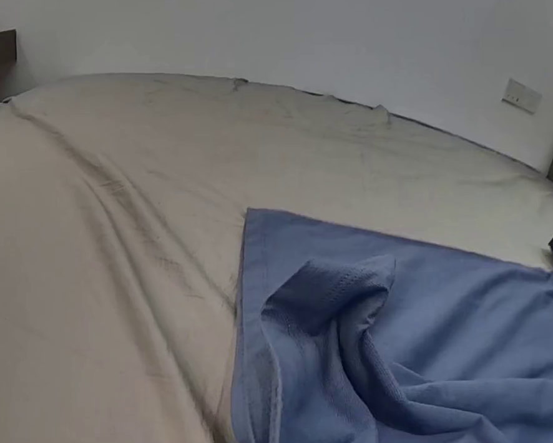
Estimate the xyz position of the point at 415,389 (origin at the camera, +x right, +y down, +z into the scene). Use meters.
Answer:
(0.087, 0.099, 0.190)

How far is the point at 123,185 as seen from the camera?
403 millimetres

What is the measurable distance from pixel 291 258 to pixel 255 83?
105.5cm

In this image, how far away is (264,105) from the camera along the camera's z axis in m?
0.90

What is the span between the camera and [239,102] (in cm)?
89.6

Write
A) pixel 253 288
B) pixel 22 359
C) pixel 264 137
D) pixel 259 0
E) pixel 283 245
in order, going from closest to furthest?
pixel 22 359 → pixel 253 288 → pixel 283 245 → pixel 264 137 → pixel 259 0

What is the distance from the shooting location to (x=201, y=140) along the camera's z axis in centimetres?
58.2

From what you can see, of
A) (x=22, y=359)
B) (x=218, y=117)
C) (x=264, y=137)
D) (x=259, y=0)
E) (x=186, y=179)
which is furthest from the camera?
(x=259, y=0)

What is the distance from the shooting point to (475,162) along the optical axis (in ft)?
2.95

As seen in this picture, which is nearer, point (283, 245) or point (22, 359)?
point (22, 359)

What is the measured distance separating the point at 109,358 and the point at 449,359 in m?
0.24

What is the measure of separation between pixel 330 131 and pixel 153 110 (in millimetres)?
385

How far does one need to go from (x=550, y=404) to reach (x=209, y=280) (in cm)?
28.6

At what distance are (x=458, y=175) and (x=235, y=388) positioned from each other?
27.96 inches

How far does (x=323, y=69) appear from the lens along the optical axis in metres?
1.20

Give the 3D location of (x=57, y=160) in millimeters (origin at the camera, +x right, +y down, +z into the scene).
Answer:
(-313, -104, 457)

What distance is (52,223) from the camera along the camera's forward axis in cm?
31.6

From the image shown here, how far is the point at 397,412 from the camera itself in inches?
6.86

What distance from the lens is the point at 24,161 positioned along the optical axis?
17.68 inches

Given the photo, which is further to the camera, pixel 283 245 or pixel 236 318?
pixel 283 245

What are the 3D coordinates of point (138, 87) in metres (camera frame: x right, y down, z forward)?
(-0.390, -0.406, 0.963)

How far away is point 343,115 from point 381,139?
0.624 feet

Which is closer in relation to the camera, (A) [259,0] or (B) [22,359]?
(B) [22,359]
